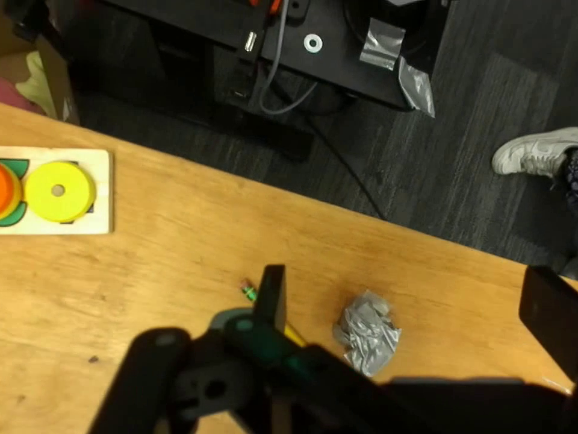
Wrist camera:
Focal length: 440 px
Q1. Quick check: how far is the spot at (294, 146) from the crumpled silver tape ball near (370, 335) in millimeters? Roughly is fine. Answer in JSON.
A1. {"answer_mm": 937}

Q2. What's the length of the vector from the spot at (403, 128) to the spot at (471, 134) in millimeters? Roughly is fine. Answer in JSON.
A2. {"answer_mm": 225}

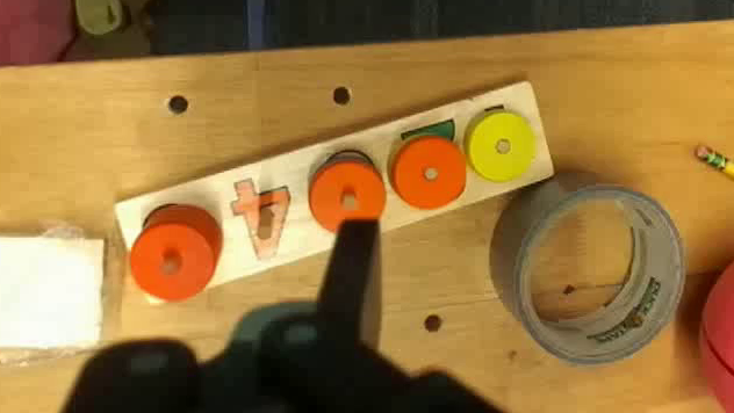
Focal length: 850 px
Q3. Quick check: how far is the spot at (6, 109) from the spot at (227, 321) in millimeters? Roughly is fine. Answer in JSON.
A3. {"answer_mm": 148}

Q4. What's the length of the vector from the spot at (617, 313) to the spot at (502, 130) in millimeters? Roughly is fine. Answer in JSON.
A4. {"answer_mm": 122}

